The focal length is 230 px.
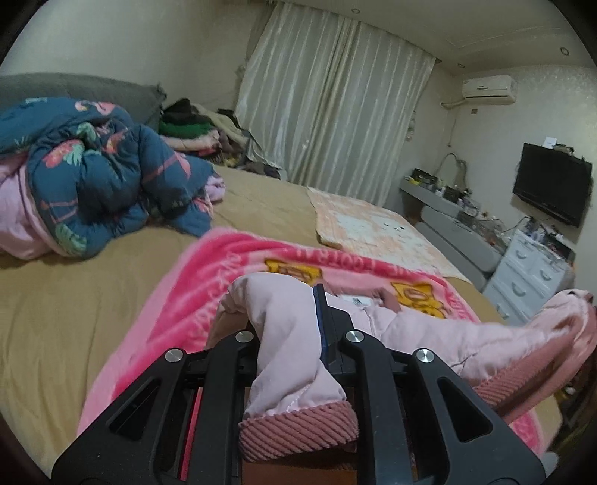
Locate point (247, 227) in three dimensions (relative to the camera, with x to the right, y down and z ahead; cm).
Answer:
(-18.6, -3.7, 83.6)

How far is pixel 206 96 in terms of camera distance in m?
2.258

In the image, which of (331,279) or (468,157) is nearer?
(331,279)

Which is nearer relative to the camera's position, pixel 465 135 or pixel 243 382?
pixel 243 382

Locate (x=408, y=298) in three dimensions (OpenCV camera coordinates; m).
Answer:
(0.343, 0.189, 0.637)

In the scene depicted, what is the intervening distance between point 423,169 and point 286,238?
2.754 meters

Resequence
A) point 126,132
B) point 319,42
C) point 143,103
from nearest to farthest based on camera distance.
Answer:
point 126,132, point 143,103, point 319,42

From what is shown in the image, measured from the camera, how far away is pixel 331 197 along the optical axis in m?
1.586

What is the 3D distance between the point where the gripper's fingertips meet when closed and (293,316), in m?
0.048

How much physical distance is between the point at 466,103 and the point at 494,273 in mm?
2251

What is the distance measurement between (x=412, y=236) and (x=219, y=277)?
116.2 centimetres

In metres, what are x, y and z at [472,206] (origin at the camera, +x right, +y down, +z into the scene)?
(1.776, -0.317, 1.831)

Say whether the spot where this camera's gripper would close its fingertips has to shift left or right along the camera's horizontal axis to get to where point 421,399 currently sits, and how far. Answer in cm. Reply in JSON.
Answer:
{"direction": "right", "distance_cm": 3.9}

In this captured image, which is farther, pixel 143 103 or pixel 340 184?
pixel 340 184

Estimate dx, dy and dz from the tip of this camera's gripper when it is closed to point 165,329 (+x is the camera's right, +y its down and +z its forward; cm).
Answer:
(-24.0, 13.2, 21.1)

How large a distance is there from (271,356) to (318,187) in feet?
9.177

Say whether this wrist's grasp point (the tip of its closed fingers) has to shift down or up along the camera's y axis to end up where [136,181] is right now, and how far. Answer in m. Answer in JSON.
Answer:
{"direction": "up", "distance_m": 0.202}

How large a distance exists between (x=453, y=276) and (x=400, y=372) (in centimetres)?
106.2

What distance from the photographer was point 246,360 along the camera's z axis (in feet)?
0.245

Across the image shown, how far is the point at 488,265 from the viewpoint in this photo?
4.181 ft

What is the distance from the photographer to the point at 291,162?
259.7cm

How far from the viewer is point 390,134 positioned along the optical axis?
2.494 metres

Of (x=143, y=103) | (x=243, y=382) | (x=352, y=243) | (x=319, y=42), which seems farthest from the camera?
(x=319, y=42)

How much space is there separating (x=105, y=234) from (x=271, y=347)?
2.271ft

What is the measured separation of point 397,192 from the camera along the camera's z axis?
286.7 cm

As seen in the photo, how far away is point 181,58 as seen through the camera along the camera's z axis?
5.494ft

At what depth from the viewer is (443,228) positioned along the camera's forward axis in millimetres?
1886
